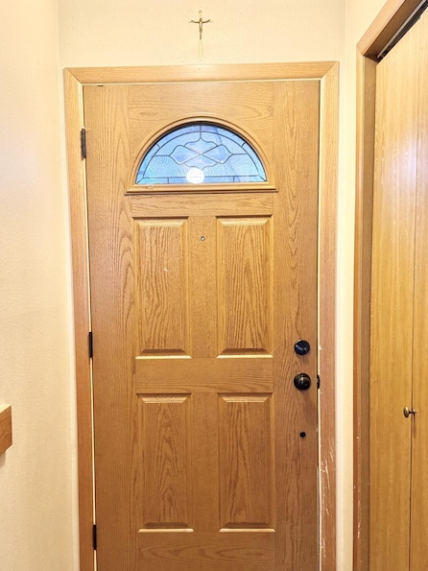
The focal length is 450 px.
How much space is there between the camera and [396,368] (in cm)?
143

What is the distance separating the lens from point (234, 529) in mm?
1861

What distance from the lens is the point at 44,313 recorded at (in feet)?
5.19

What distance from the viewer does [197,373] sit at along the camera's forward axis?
186 centimetres

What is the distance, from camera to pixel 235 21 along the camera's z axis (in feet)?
6.13

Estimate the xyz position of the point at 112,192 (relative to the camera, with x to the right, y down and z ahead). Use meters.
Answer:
(-0.42, -0.38, 1.85)

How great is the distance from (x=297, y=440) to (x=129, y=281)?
3.19ft

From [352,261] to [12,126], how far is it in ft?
4.14

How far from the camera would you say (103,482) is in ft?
6.04

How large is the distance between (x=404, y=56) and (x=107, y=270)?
126cm

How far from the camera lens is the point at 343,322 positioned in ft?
6.01

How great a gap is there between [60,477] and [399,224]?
1.54 meters

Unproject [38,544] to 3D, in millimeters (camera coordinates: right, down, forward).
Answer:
(-594, 878, 1439)

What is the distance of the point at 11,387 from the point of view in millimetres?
1285

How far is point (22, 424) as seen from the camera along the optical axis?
1.37 metres

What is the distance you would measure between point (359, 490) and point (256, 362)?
2.01 feet

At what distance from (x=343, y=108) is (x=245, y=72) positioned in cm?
42

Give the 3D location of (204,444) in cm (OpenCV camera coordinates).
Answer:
(-4, 68, 186)
